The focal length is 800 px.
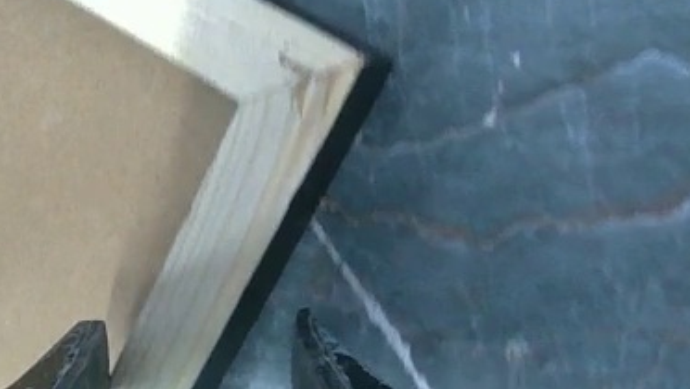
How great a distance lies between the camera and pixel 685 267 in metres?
0.133

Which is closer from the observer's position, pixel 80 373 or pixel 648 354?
pixel 80 373

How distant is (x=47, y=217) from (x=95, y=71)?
0.104 feet

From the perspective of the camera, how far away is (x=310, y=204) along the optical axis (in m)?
0.147

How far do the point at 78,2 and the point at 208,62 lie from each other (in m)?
0.033

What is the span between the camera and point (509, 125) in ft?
0.453

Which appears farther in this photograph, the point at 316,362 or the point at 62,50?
the point at 62,50

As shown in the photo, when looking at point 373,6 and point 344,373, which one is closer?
point 344,373

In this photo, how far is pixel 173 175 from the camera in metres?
0.144

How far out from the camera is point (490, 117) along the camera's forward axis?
0.455 ft

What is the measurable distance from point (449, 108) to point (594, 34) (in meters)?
0.024

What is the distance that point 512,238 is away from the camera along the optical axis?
14.0 centimetres

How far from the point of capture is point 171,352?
147 millimetres

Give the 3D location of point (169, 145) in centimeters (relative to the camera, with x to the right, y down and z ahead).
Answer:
(-3.2, -0.9, 14.4)

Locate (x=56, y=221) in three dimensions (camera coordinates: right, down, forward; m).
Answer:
(-0.058, 0.005, 0.154)

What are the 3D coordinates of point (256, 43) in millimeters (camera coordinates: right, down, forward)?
(-14, -24, 128)

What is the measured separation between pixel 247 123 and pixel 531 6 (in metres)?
0.048

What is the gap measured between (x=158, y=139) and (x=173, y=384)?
0.047 metres

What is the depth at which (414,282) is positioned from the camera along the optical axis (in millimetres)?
146

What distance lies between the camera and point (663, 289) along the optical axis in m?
0.135
